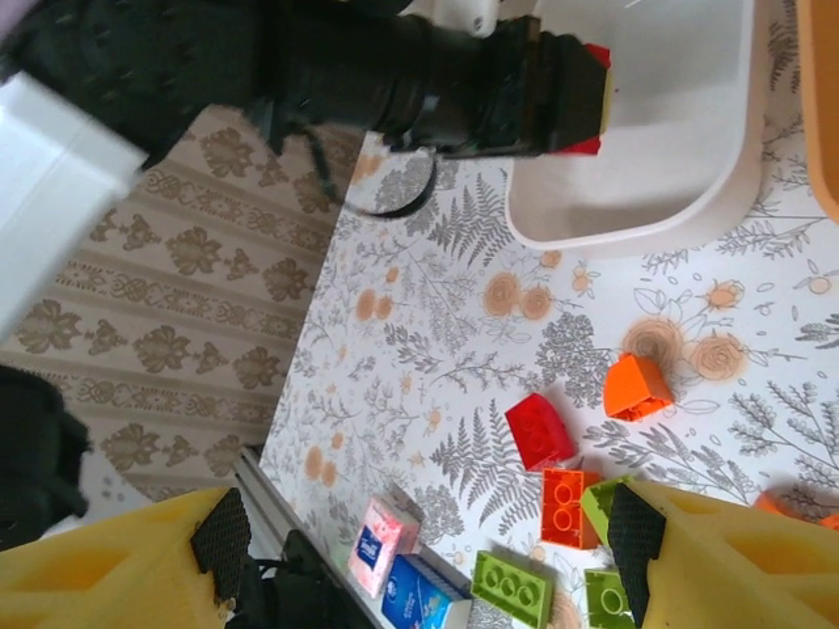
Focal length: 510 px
Suppose I flip the picture like a mirror. Where does the pink packet at x=379, y=545 land relative to the red lego at x=542, y=431: right or left?
1. left
2. right

2.

Moving your eyes upward from the bottom of the picture, which do you hit first: the red brick at x=581, y=144 or the red lego at x=542, y=431?
1. the red lego
2. the red brick

1.

If the blue packet at x=421, y=598 slides left in the image, does the sideways gap between it and the studded orange lego at x=568, y=507 get smaller?
1. no
2. yes

1.

If this picture were projected onto a screen, which side would the white tray at x=683, y=185 be on for the audience in front: right or left?
1. right
2. left

1.

Starting your eye at the studded orange lego at x=568, y=507 in the image and moving it to the pink packet at x=379, y=545, does your gaze move left or right?
1. right
2. left

2.

